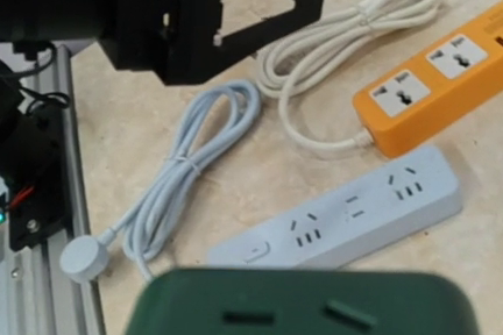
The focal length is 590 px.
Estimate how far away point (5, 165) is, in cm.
54.4
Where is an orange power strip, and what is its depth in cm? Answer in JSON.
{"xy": [425, 94], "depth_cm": 39.8}
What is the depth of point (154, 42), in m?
0.257
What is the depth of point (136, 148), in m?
0.546
